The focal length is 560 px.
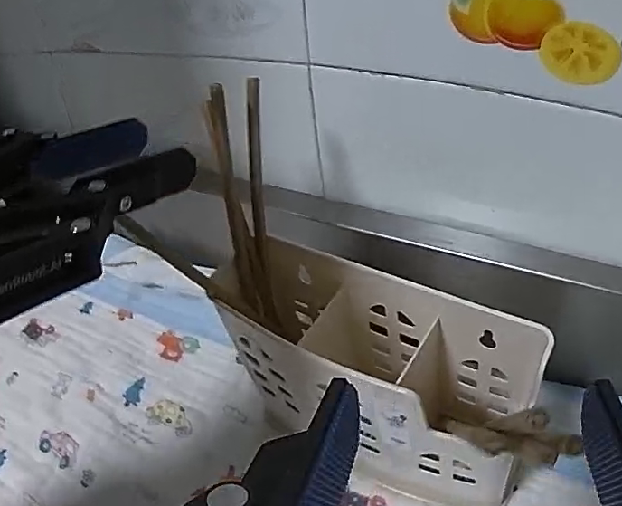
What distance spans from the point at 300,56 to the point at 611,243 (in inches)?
9.59

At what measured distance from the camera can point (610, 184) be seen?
0.982 ft

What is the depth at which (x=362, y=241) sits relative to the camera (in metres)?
0.403

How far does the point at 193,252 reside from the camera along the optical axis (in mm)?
529

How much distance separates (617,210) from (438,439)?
0.179 meters

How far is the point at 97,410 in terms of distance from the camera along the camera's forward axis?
0.450 meters

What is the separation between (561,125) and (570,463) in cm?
23.5

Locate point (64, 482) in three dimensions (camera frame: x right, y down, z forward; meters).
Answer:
(-0.215, 0.181, 0.402)

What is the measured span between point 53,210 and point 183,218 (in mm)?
326

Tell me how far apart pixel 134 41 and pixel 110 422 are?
31.5 centimetres

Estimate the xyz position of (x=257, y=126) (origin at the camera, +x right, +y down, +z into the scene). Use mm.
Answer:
(-34, -75, 329)

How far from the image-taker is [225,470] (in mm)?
393

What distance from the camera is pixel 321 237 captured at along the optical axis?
1.384 feet

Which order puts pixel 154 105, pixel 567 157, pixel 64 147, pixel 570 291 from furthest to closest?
pixel 154 105 → pixel 570 291 → pixel 567 157 → pixel 64 147

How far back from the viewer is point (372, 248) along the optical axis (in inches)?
15.85

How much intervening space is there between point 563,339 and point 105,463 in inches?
14.58

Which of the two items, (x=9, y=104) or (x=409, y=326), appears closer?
(x=409, y=326)

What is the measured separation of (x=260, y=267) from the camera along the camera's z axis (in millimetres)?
356

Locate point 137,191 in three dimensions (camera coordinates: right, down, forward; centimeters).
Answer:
(-6.8, -2.3, 20.7)

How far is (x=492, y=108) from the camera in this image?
0.313 m

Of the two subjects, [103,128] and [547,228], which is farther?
[547,228]

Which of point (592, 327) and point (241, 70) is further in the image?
point (241, 70)

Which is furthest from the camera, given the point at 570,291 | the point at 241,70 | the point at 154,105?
the point at 154,105
